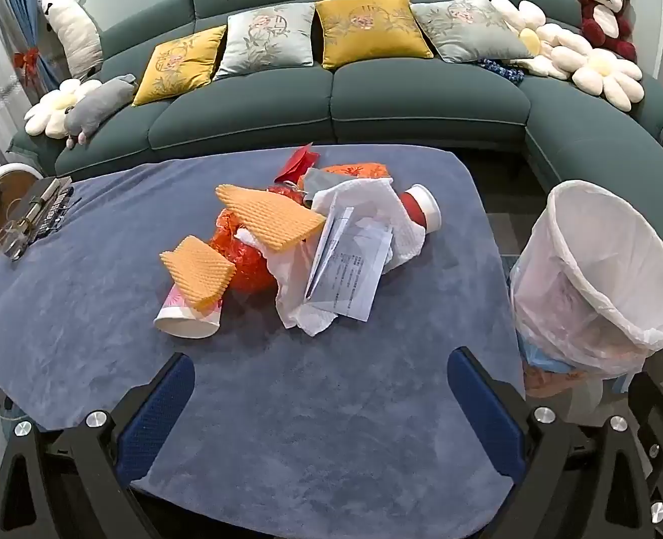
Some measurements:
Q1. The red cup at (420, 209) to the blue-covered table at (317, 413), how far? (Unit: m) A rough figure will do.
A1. 0.25 meters

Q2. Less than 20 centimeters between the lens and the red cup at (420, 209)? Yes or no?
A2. No

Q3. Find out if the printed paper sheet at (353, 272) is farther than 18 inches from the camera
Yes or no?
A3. No

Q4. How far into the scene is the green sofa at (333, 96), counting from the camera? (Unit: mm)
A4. 885 millimeters

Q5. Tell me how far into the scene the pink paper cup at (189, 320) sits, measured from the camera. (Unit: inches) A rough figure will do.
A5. 12 inches

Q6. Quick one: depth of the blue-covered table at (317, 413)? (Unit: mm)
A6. 274 millimeters

